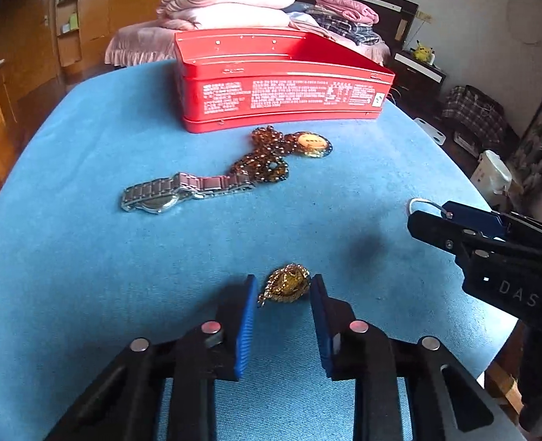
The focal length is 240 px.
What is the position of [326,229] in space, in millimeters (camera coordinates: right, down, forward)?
(36, 6, 156)

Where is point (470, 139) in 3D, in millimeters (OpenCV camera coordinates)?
(1739, -714, 1489)

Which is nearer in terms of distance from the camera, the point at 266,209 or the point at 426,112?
the point at 266,209

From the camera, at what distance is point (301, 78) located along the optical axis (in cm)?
19.8

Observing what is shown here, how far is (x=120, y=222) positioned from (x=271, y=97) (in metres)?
0.167

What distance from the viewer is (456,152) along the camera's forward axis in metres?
1.393

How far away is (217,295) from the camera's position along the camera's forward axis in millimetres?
122

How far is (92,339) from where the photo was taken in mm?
93

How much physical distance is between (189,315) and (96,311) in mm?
58

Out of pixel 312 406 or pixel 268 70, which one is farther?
pixel 268 70

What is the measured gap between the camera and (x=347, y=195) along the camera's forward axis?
17.8cm

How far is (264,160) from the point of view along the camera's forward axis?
17.7 cm

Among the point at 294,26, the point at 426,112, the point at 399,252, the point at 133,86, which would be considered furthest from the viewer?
the point at 426,112

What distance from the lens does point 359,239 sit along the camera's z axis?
0.505 ft

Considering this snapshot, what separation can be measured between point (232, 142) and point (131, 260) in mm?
130

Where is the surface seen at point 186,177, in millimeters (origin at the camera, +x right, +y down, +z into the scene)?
(-59, -30, 159)

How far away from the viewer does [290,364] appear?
0.103 m

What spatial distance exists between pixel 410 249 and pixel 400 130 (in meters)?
0.200

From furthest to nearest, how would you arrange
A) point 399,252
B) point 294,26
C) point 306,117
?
point 294,26, point 306,117, point 399,252

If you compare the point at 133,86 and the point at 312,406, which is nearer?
the point at 312,406

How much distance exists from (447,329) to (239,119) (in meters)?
0.243

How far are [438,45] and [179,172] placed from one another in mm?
2609

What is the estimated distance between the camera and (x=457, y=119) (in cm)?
149.3
